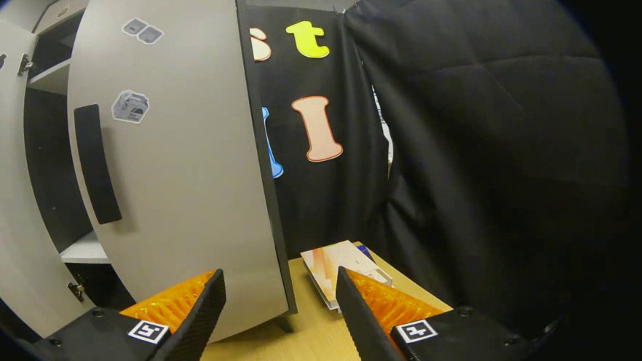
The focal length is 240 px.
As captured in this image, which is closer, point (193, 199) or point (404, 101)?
point (193, 199)

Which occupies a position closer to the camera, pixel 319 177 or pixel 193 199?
pixel 193 199

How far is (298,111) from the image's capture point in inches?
35.27

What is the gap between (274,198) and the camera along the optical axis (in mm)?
334

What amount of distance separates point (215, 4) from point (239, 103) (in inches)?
7.65

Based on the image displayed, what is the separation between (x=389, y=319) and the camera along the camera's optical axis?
0.084 m

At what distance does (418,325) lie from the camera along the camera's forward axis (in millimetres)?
68

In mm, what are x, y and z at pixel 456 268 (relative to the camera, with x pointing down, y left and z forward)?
(386, -545, 729)

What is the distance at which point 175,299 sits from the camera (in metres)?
0.086

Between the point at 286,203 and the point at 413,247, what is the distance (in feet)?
2.022

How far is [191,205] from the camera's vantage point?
0.861 ft

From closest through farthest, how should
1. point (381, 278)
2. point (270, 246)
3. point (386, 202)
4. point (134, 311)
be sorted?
point (134, 311), point (270, 246), point (381, 278), point (386, 202)

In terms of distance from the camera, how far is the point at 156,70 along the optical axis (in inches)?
7.89

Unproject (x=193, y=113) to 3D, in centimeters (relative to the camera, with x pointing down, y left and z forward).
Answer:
(-9.6, 15.7, 24.5)

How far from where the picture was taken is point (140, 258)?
22.1cm

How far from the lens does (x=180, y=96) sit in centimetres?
22.9

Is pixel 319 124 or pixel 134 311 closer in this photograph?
pixel 134 311

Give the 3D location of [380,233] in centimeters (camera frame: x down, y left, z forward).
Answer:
(29.8, -30.1, 109.1)

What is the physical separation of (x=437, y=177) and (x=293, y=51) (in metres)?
0.861

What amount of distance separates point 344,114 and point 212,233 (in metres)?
0.885

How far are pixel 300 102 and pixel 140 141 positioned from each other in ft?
2.534

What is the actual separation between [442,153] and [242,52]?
0.750 metres

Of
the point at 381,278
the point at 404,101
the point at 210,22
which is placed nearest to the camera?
the point at 210,22
